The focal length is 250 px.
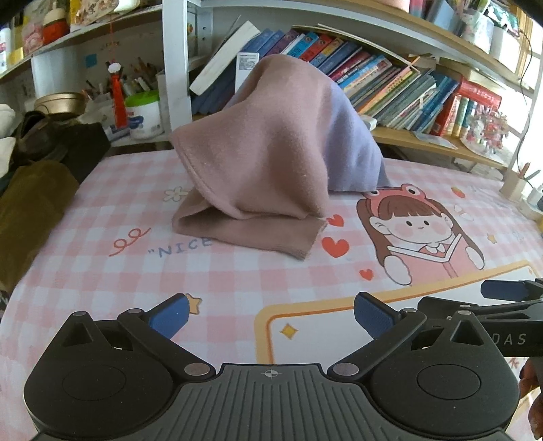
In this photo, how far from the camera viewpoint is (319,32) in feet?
1.265

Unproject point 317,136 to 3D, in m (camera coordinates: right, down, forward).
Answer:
(0.052, -0.114, 0.280)

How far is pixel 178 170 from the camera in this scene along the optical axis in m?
0.395

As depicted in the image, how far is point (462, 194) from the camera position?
1.387 feet

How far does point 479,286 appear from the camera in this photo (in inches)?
9.88

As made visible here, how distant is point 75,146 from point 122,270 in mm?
323

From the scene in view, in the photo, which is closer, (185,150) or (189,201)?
(185,150)

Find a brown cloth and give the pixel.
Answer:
[30, 203]

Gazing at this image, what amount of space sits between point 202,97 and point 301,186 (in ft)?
1.143

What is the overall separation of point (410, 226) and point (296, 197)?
0.178 metres

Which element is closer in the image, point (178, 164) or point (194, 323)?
point (194, 323)

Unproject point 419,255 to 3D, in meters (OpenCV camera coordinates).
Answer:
(0.189, 0.028, 0.287)

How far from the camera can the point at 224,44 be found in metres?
0.335

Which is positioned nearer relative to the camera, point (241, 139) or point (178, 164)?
point (241, 139)

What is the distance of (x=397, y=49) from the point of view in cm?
51.5

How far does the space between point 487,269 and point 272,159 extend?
1.131ft

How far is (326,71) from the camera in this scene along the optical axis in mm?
442

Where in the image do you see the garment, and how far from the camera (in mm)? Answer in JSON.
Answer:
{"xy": [271, 152], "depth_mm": 241}

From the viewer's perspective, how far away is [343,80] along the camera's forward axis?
45.0 cm
